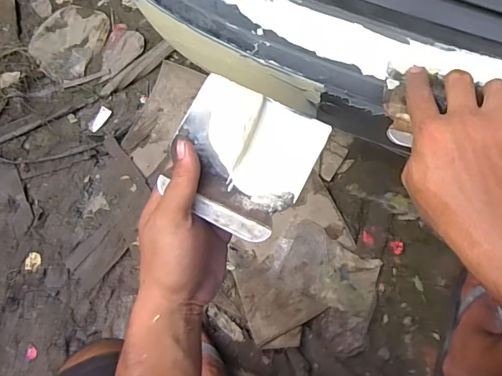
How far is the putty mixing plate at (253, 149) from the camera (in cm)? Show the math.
Opposite edges: (272, 100), (210, 223)
Real size ~ 11.4 cm
Apparent size = sqrt((272 - 210)**2 + (223 - 100)**2) = 138 px
Focal length ~ 430 px
Distance from the camera = focal length * real size / apparent size = 430 * 11.4 / 138 = 35.5 cm
